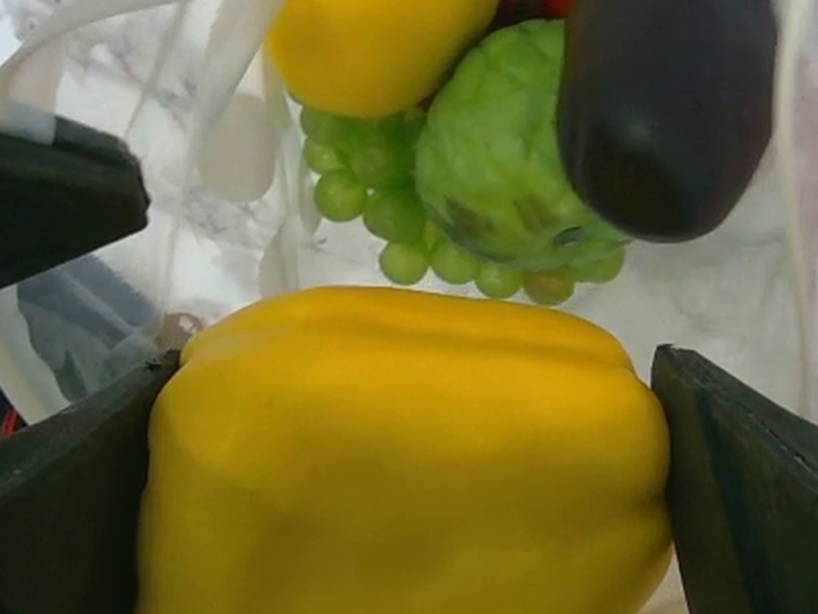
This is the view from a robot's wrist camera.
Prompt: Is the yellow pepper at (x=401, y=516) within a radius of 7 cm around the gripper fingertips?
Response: yes

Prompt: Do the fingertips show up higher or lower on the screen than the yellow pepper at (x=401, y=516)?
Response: higher

